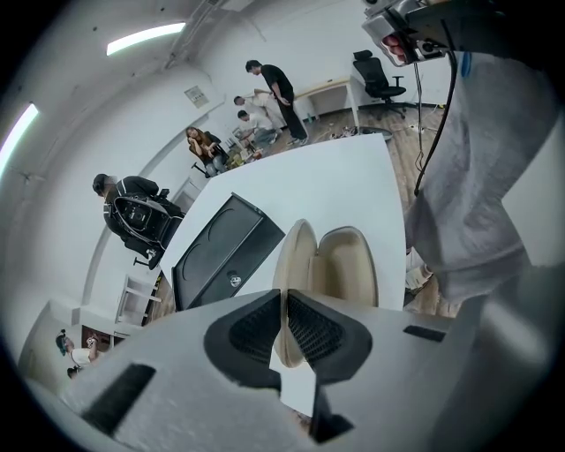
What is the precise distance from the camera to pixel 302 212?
251 millimetres

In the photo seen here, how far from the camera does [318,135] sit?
5.716 ft

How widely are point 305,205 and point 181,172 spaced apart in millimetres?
2862

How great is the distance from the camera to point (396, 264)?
131 mm

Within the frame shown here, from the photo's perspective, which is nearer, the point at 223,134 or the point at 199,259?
the point at 199,259

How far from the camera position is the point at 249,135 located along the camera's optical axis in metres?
2.389

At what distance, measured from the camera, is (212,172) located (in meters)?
1.924

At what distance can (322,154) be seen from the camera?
320 mm

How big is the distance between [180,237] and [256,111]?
2.657 metres

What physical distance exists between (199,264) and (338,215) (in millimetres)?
259

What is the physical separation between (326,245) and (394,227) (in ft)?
0.336

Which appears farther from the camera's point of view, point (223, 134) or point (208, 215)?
point (223, 134)

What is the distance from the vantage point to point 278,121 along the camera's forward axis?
2273 mm

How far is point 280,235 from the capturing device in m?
0.224

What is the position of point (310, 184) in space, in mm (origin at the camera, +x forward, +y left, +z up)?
(283, -59, 88)

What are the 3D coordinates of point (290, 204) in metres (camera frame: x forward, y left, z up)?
(0.278, -0.015, 0.042)

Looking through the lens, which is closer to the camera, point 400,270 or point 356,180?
point 400,270

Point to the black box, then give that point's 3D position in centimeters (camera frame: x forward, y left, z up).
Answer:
[224, 251], at (19.5, 9.1, -4.2)
